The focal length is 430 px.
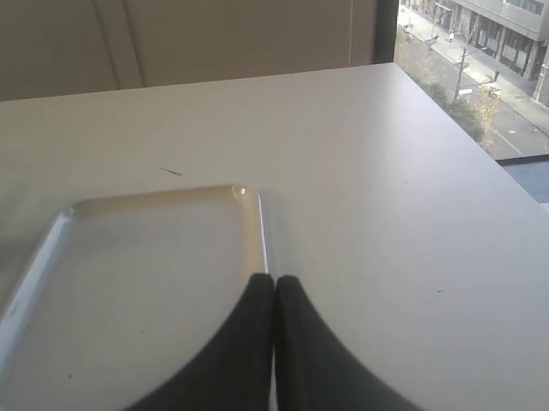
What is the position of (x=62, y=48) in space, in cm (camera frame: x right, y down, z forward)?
(-33.6, -24.9, 68.5)

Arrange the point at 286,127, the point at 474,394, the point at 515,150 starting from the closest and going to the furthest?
the point at 474,394 < the point at 286,127 < the point at 515,150

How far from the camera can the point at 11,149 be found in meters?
0.494

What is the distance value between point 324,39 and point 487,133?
4.039ft

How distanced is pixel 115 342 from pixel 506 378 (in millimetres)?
198

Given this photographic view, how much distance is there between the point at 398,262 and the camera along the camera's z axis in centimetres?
27.8

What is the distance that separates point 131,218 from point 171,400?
11.48 inches

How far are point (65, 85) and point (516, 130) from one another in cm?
162.0

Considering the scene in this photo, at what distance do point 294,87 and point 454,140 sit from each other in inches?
9.05

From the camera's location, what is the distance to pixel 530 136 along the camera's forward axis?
5.449ft

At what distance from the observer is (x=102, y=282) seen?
0.928 feet

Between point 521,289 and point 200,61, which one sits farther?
point 200,61

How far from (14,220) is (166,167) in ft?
0.444

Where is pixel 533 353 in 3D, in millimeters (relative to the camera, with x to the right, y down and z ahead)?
(126, 72, 215)

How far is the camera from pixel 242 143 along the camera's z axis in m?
0.442

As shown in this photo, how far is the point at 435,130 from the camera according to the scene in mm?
415

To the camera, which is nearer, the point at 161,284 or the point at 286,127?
the point at 161,284

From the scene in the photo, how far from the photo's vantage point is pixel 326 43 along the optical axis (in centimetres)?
74.0

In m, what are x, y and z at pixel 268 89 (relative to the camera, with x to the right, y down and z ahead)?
(-0.008, -0.151, 0.558)

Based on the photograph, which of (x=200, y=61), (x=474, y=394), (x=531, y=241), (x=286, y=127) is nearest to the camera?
(x=474, y=394)

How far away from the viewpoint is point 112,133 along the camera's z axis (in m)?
0.500

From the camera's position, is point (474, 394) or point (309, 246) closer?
point (474, 394)

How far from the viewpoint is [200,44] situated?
0.704 metres
